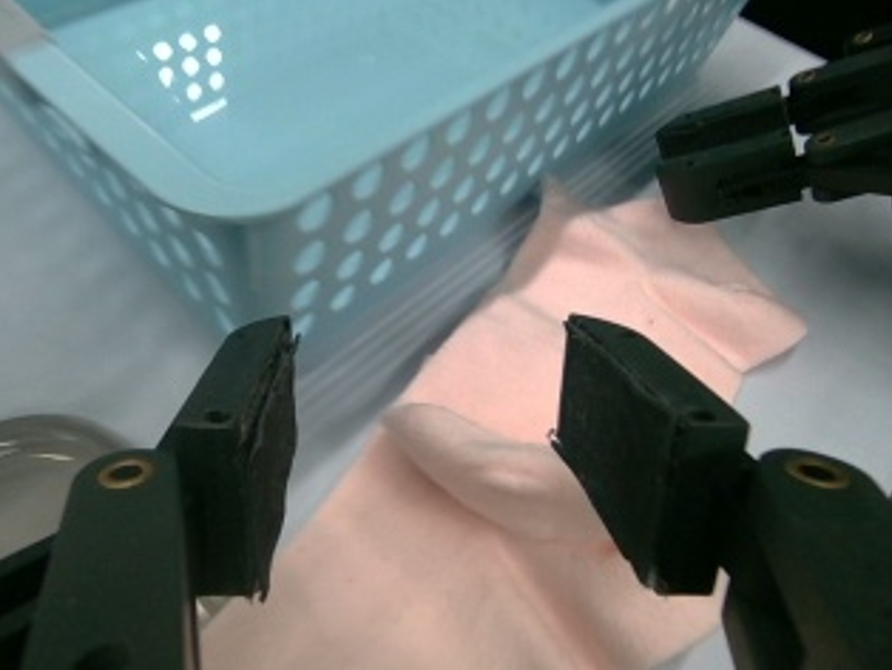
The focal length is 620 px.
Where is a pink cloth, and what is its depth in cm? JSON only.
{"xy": [453, 569], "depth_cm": 15.8}
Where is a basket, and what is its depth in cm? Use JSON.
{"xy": [302, 132], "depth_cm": 23.8}
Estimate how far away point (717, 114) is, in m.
0.212
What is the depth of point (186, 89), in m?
0.243
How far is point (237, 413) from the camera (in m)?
0.074
